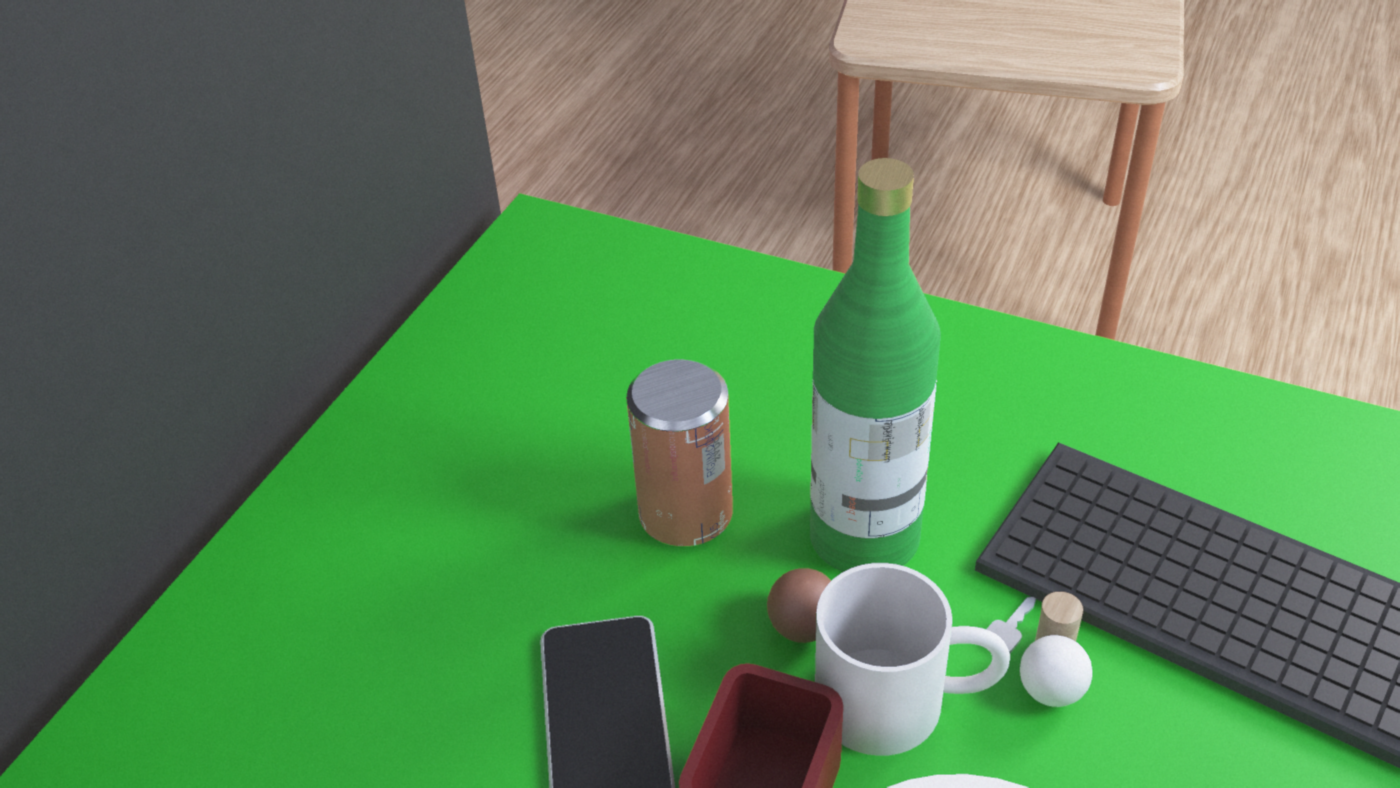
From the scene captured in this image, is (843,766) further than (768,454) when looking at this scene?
No

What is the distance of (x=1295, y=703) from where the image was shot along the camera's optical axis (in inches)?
33.90

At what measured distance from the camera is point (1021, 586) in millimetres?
941

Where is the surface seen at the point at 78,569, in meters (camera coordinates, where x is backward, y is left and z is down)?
(-0.941, 0.409, 0.115)

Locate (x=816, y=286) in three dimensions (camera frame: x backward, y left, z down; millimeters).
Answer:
(-1181, -96, -89)

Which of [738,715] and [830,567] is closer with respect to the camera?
[738,715]

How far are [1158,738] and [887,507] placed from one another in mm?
213

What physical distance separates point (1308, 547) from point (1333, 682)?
0.108 meters

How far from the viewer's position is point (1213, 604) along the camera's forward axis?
0.916 m

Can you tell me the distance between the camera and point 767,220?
232.6 centimetres

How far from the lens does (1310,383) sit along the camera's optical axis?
2.005m

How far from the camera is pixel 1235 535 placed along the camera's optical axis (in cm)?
95.2

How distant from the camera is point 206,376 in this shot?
3.311 feet

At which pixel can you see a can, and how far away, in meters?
[681, 451], 0.916 meters

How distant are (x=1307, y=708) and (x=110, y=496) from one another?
77.2cm

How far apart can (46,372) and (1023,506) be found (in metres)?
0.636

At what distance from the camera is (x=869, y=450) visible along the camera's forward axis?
2.877 feet

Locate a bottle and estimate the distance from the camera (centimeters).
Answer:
[873, 388], 84.0 centimeters

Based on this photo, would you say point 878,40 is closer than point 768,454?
No
